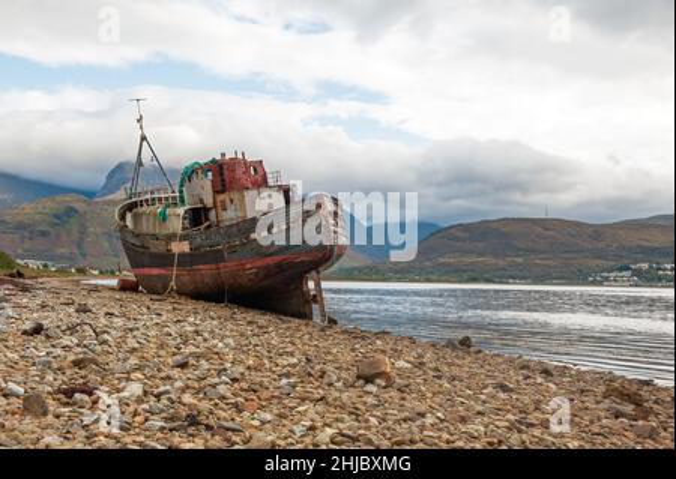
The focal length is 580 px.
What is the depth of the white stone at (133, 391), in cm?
1002.3
